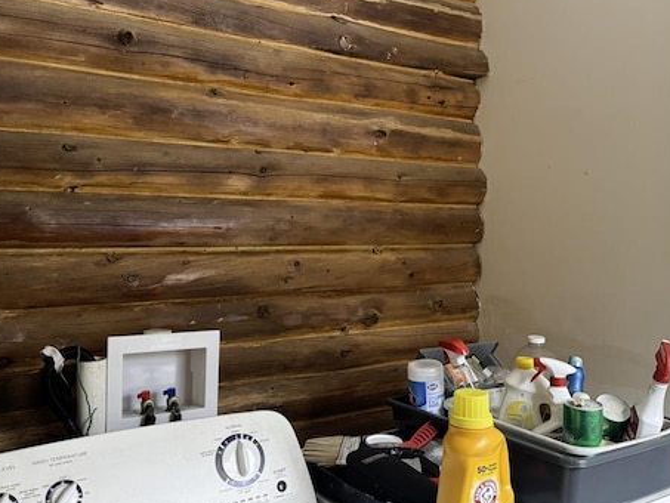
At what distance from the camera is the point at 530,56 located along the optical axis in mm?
1928

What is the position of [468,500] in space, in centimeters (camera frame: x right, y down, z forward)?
(22, 41, 106)

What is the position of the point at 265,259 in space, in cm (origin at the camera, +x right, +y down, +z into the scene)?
(-18, 2, 173)

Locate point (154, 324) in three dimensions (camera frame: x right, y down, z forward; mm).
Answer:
(-425, 173, 1590)

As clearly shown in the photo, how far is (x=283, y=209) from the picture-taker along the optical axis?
1738 millimetres

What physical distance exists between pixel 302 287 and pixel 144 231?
17.4 inches

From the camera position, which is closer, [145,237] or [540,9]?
[145,237]

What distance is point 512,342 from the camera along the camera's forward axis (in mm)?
1992

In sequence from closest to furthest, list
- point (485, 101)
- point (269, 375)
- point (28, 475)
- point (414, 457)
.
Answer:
1. point (28, 475)
2. point (414, 457)
3. point (269, 375)
4. point (485, 101)

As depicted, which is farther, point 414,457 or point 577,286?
point 577,286

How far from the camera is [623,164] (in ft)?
5.48

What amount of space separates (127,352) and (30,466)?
290 millimetres

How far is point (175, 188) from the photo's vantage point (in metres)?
1.60

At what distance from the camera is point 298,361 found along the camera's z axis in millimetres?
1782

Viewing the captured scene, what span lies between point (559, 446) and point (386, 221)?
2.88 feet

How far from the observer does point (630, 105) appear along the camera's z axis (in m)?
1.65

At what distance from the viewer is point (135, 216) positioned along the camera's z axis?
1.55m

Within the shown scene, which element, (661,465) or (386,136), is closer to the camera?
(661,465)

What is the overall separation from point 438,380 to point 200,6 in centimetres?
106

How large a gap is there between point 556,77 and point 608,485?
114cm

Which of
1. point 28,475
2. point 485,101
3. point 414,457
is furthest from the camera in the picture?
point 485,101

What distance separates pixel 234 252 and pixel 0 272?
52 centimetres

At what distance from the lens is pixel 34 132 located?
1.44m
